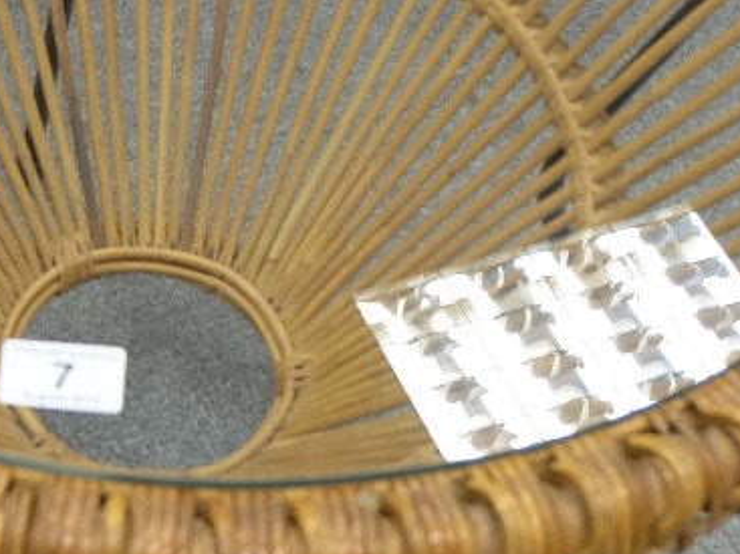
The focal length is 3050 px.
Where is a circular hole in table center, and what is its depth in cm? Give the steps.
Location: (164, 369)
Endpoints: (45, 303), (261, 426)
Apparent size = √((261 - 45)² + (426 - 303)²) = 249 px
True size ≈ 12.4 cm
Distance from the camera = focal length · true size / apparent size = 3050 · 12.4 / 249 = 151.9 cm
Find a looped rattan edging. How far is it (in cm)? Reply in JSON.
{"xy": [202, 516], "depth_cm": 110.1}
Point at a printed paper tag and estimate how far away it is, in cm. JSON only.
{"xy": [61, 375], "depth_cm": 124.9}
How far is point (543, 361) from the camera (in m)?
1.215
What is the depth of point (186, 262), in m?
1.515
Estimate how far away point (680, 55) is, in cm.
144.3
